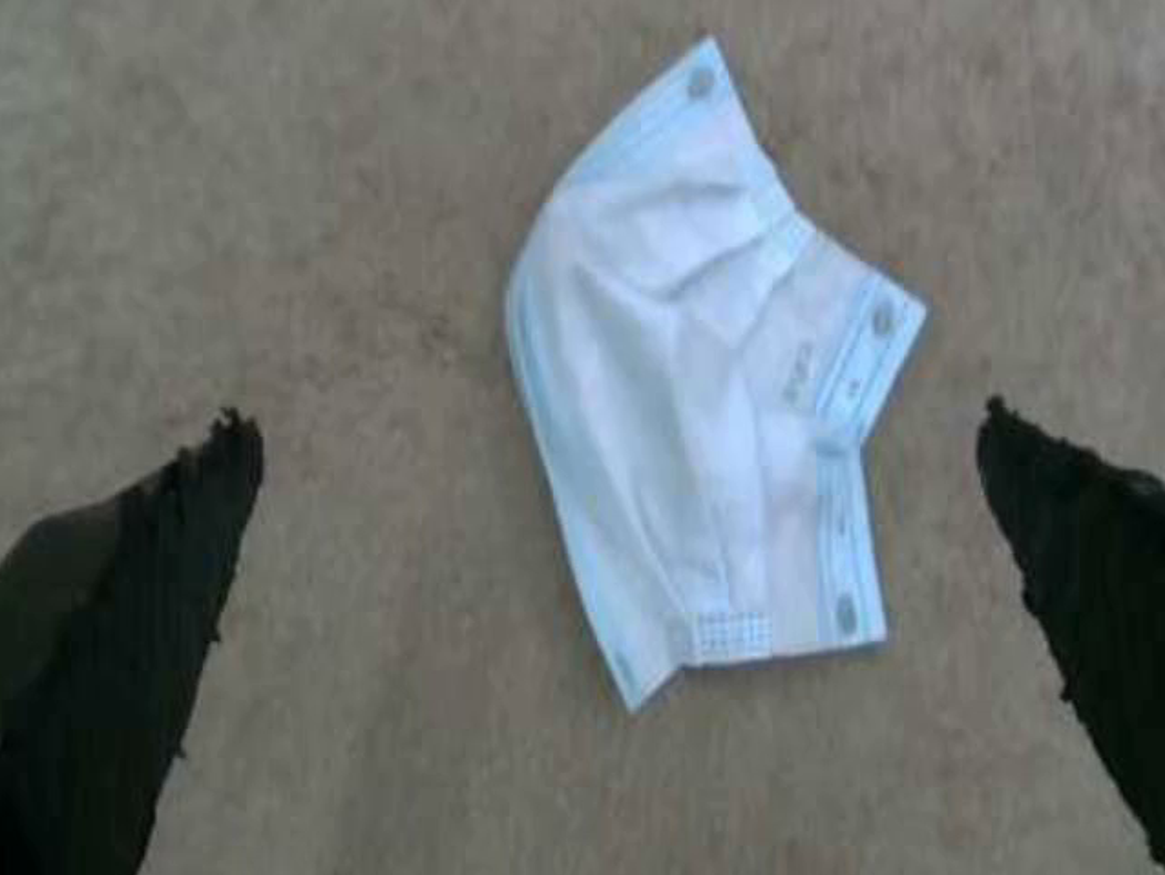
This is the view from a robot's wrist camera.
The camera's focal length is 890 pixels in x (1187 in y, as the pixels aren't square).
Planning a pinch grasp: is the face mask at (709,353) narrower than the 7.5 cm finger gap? No
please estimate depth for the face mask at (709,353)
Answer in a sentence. Along the camera's viewing axis, the face mask at (709,353) is 0.222 m out.
